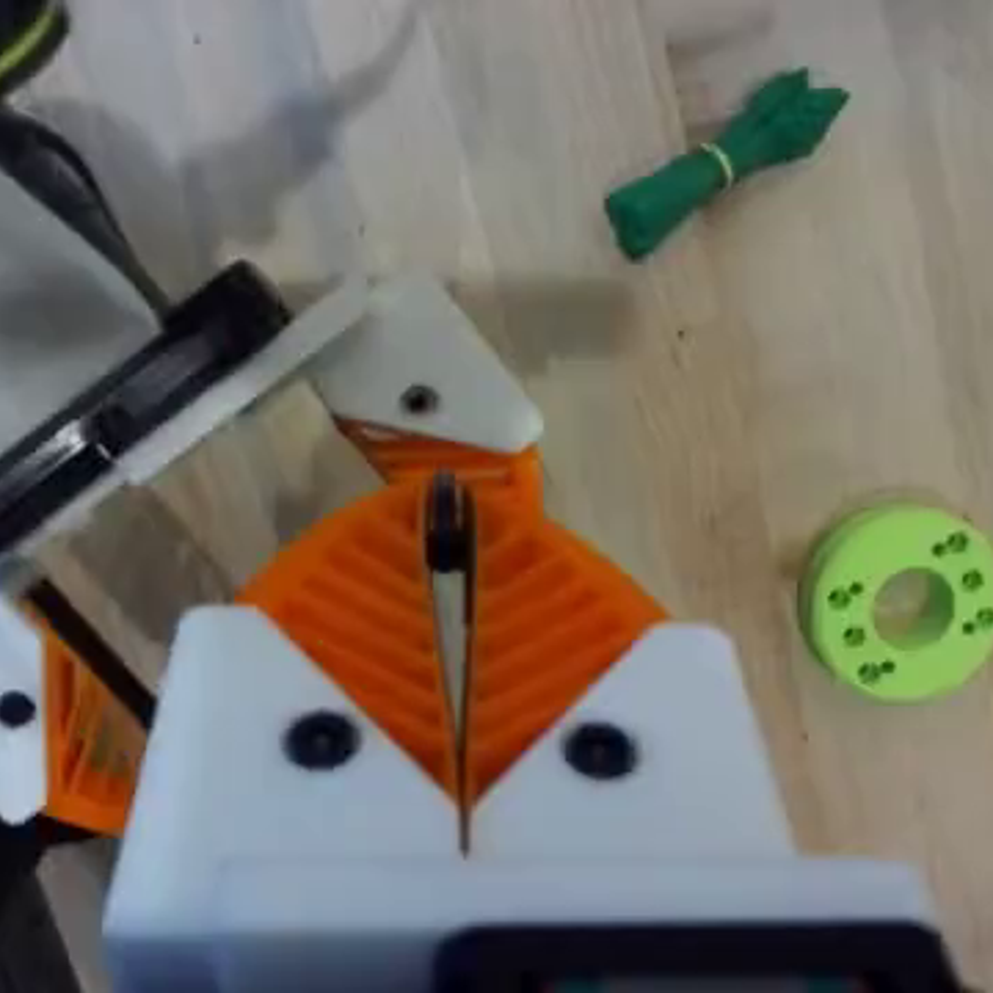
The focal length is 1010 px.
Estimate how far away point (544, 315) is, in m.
0.426
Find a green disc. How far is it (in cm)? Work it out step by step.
Position in the image: (903, 649)
Edge pixels: (903, 506), (903, 699)
Size in the image = 699 - 506 = 193 px
Actual size ~ 8.7 cm
Distance = focal length * actual size / size in the image = 1010 * 8.7 / 193 = 45.5 cm
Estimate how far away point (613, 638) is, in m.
0.163
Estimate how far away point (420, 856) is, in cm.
11.6
